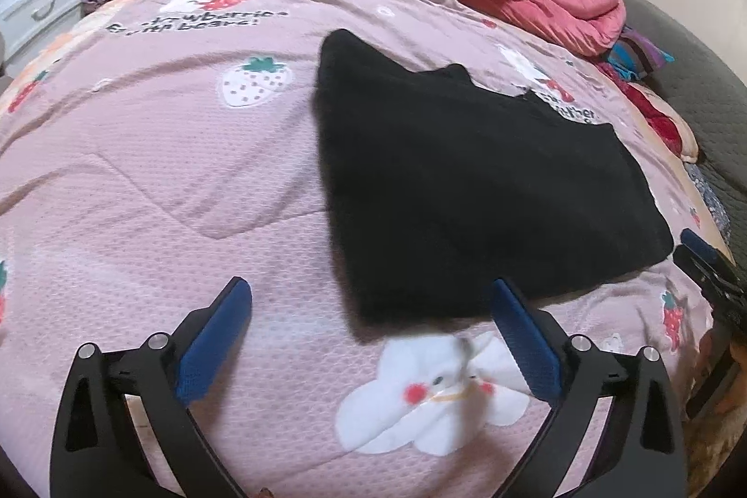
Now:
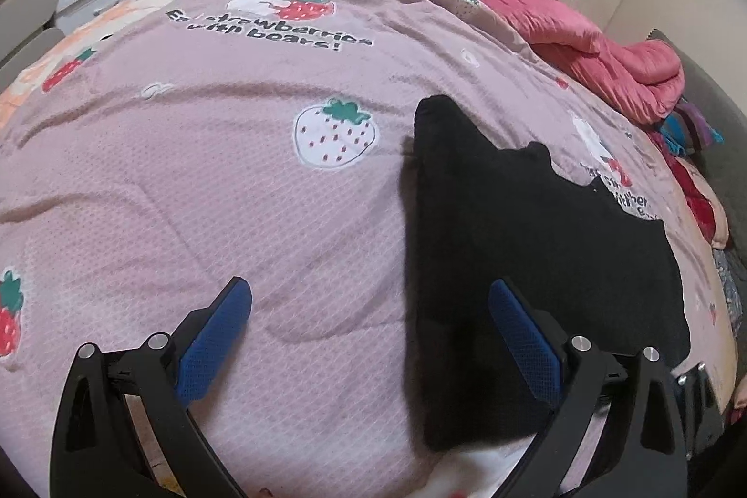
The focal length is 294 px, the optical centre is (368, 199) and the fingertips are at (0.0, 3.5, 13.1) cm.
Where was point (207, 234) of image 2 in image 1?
[151, 172]
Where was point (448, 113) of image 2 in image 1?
[345, 41]
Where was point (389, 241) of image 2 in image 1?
[302, 146]
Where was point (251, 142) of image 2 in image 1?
[183, 100]
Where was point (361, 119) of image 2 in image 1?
[277, 68]
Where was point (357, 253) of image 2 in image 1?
[273, 158]
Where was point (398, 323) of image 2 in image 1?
[318, 212]
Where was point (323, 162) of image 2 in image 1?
[243, 102]
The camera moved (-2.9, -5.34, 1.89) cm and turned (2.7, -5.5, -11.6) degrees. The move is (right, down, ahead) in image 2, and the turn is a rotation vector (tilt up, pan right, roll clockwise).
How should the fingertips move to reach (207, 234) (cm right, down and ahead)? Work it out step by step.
Match in image 1: (151, 172)
Lens distortion: too large to triangulate
Depth: about 13.6 cm
Right of the camera: about -8.4 cm
Down from the camera: about 1.8 cm
From the fingertips = (right, down, depth) - fingertips = (-8.4, 1.8, 13.6) - (0.0, 3.5, 13.1) = (-8.4, -1.7, 0.5) cm
Would the fingertips close on that exact spot? no
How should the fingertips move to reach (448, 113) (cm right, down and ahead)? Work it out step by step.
Match in image 1: (345, 41)
Lens distortion: too large to triangulate
Depth: about 19.1 cm
Right of the camera: about 5.5 cm
Down from the camera: about -5.9 cm
From the fingertips = (right, down, depth) - fingertips = (5.5, -5.9, 19.1) - (0.0, 3.5, 13.1) = (5.5, -9.4, 6.0) cm
Would the fingertips close on that exact spot? no
